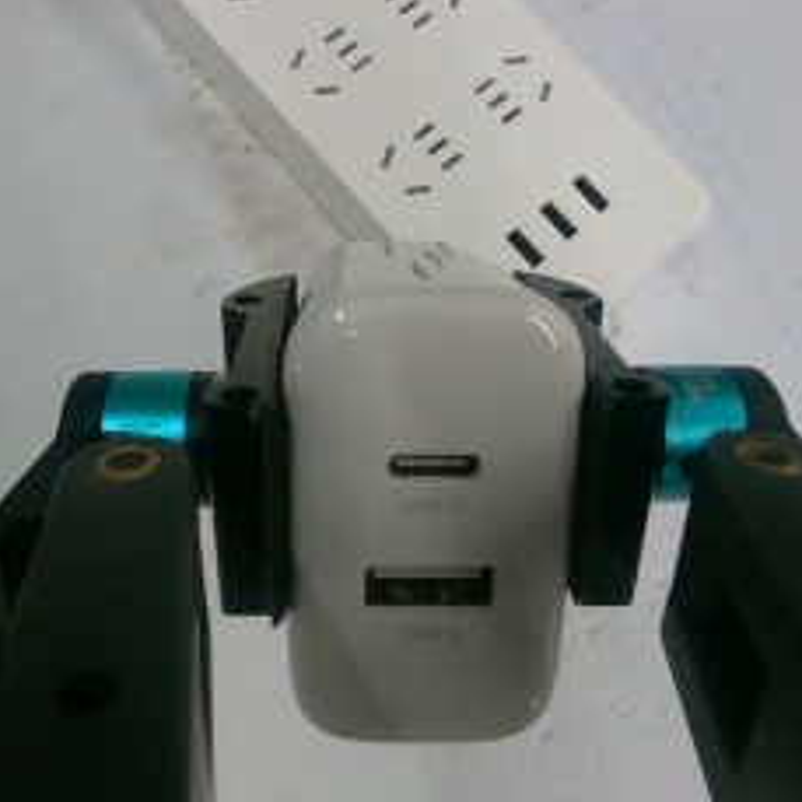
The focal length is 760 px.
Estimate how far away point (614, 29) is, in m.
0.277
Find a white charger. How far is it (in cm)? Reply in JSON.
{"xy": [432, 379], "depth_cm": 8.3}
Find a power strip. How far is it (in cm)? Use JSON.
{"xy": [439, 120], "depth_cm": 23.1}
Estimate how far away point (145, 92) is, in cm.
25.8
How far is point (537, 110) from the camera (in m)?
0.233
